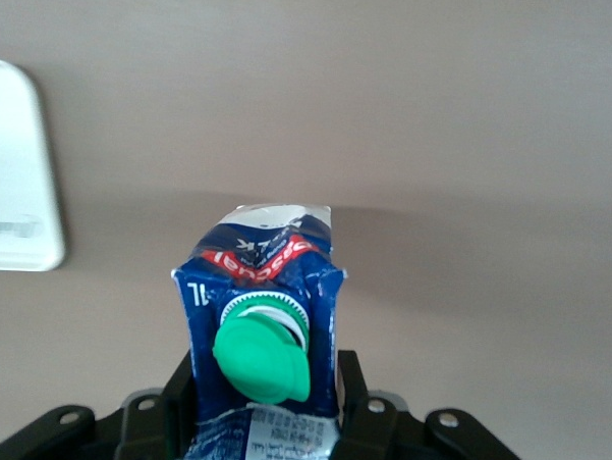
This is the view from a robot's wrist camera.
Compared with the milk seen at [263, 289], is the spot at [31, 139] farther from the camera?
yes
Compared with the spot at [512, 313], is the spot at [577, 93] farther from the camera?
no
Compared with the spot at [463, 120], is the spot at [414, 309] farther from the camera?
yes
